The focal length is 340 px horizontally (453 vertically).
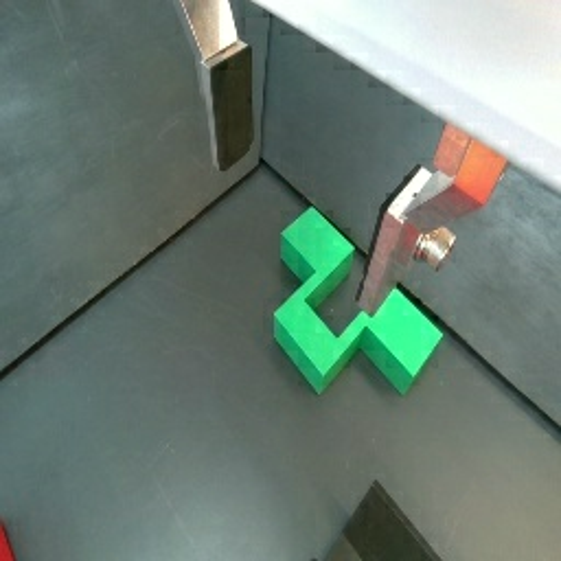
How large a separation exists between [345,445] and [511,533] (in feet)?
0.420

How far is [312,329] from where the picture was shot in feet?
0.979

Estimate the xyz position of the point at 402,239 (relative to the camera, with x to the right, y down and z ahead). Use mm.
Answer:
(42, -11, 112)

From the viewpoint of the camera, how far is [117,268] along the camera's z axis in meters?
0.350

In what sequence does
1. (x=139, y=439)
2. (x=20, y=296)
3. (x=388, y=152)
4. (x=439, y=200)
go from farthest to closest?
1. (x=388, y=152)
2. (x=20, y=296)
3. (x=139, y=439)
4. (x=439, y=200)

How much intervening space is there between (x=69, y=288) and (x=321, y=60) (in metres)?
0.326

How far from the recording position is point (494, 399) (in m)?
0.301

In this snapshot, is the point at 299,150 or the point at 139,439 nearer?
the point at 139,439

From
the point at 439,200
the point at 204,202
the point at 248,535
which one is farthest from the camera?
the point at 204,202

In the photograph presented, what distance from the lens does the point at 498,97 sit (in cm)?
6.1

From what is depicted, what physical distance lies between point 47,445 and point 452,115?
33.4 centimetres

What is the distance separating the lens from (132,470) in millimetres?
273

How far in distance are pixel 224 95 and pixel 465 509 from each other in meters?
0.279

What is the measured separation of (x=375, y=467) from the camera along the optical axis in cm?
27.4

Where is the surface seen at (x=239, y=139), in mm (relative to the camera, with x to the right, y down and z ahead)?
(-17, -53, 170)

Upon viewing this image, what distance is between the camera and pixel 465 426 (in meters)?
0.290

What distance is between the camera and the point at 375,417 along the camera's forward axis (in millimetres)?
293

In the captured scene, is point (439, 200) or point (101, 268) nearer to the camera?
point (439, 200)

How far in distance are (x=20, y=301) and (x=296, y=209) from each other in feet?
0.939

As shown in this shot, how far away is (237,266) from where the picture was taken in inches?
14.50

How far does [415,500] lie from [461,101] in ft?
0.856

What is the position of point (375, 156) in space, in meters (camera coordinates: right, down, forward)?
(0.108, -0.100, 0.362)
